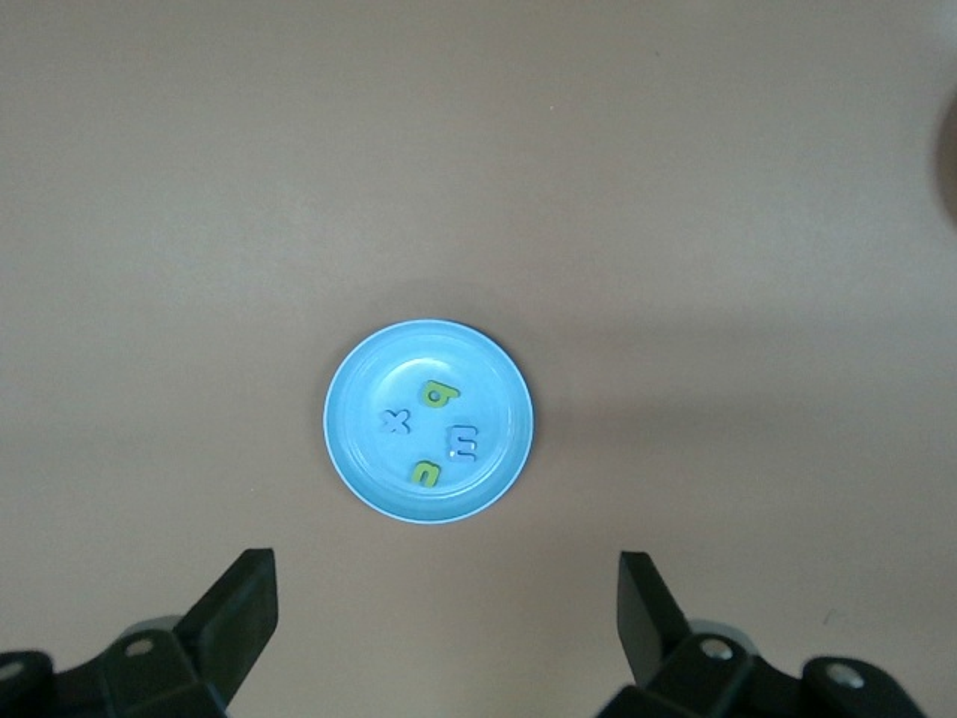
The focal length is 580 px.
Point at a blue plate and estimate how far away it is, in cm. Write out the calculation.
Location: (429, 422)
Edges: (325, 421), (533, 421)
Size in the image = 533 - 325 = 208 px
True size ~ 19.9 cm
Distance from the camera = focal length * true size / size in the image = 580 * 19.9 / 208 = 55.5 cm
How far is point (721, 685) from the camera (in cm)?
9.5
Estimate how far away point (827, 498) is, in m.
0.60
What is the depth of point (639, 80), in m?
0.54
